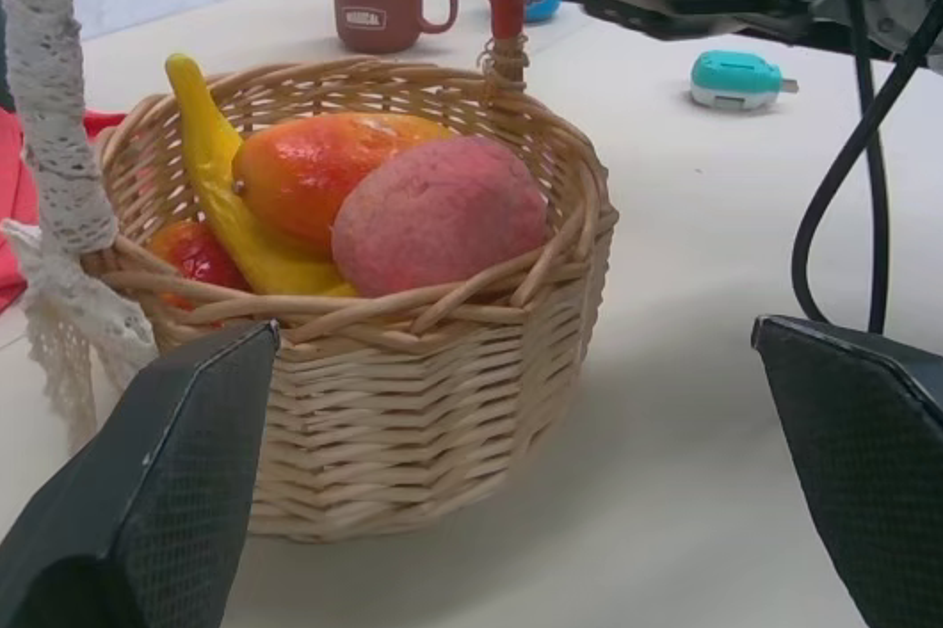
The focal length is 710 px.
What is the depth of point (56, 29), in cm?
15.7
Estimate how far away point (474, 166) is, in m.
0.21
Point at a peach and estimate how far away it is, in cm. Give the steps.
Location: (451, 209)
Edges: (333, 253), (533, 178)
Size in the image = √((533 - 333)² + (253 - 178)²) = 214 px
Physical size ≈ 6.7 cm
Distance from the camera = focal length · physical size / size in the image = 710 · 6.7 / 214 = 22.2 cm
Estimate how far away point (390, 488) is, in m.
0.21
